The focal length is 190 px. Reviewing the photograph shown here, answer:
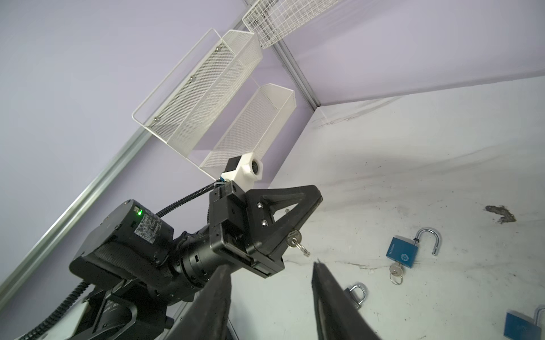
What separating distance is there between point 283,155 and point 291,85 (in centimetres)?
25.8

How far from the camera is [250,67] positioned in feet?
1.63

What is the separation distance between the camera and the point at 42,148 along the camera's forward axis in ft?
1.32

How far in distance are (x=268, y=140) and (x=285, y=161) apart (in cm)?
17.8

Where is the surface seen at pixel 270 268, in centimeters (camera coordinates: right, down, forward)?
(0.1, 10.2, 20.0)

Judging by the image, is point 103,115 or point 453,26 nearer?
point 453,26

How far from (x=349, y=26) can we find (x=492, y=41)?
0.935 feet

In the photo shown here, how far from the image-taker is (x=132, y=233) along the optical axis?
16.6cm

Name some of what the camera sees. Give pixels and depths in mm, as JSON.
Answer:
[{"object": "key", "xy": [294, 237], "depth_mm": 187}]

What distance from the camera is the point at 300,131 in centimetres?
79.3

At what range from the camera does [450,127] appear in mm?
398

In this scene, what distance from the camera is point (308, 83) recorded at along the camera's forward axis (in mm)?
756

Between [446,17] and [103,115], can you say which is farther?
[103,115]

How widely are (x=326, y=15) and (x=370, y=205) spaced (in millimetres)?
480

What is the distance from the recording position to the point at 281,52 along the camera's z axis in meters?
0.68

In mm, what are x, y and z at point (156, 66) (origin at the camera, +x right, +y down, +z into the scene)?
(-287, -235, 488)

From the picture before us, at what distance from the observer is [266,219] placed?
194 mm

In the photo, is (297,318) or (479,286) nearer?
(479,286)
